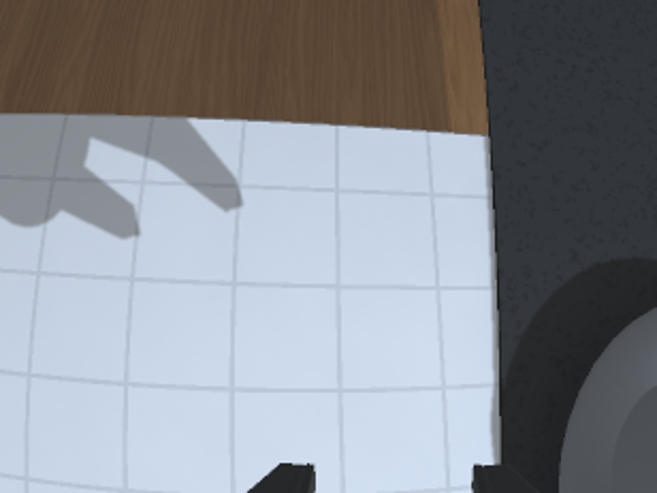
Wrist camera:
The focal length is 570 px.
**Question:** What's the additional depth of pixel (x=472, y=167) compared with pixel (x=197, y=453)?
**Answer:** 45 millimeters.

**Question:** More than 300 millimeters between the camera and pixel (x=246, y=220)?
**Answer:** No.

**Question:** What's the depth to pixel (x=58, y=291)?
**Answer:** 207 millimeters.

